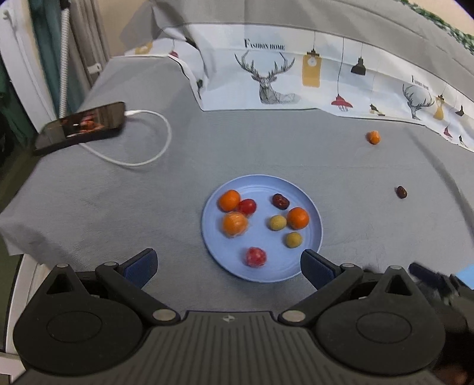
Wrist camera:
1. Tell me if the orange at (x=296, y=218) is wider than 0.08 m.
Options: No | Yes
No
2. how far between the blue plate at (x=282, y=265) and the orange at (x=296, y=218)
Options: 0.022 m | 0.079 m | 0.041 m
0.079 m
3. Which is the more distant of the blue plate at (x=282, y=265) and the dark brown date-like fruit at (x=280, y=202)?
Options: the blue plate | the dark brown date-like fruit
the dark brown date-like fruit
